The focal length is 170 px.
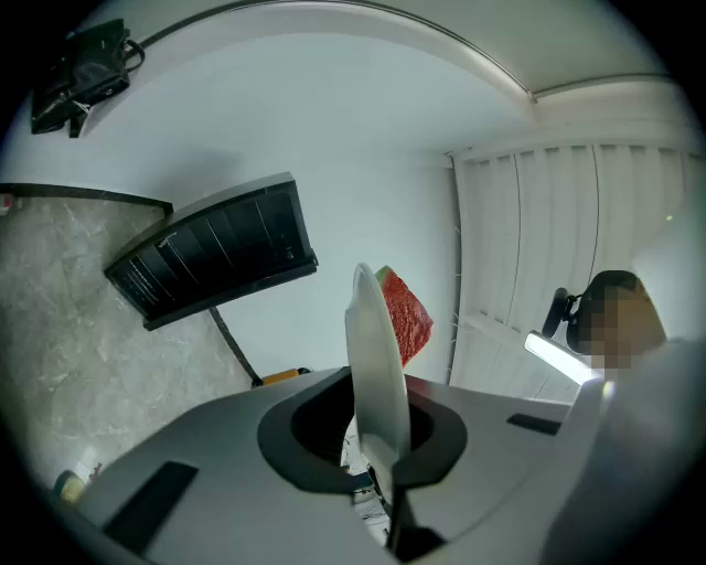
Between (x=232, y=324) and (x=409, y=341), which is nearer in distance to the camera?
(x=409, y=341)

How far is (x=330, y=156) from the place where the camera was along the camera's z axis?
1151 mm

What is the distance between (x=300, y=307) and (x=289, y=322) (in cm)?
19.5

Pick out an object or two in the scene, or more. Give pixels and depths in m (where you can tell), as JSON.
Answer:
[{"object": "plate", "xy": [373, 331]}, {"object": "watermelon", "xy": [408, 318], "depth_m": 0.116}]

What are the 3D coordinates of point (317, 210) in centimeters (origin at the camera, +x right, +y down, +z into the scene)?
(-31.5, -58.3, 127.2)

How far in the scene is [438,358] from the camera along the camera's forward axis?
2289mm

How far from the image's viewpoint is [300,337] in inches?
61.69

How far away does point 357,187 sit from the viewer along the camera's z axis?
1304 millimetres

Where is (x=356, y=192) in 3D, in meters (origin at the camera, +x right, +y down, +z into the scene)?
(0.008, -0.761, 1.317)

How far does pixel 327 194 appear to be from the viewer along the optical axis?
125.6 centimetres

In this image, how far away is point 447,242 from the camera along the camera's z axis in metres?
1.744

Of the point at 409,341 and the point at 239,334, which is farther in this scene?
the point at 239,334

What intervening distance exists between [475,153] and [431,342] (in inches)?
91.18

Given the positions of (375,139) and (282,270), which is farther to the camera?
(375,139)

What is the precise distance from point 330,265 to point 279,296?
1.742ft

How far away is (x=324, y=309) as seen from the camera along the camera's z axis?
1.554 metres

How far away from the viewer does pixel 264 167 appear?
98.3cm

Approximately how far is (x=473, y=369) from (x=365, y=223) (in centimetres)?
264.1
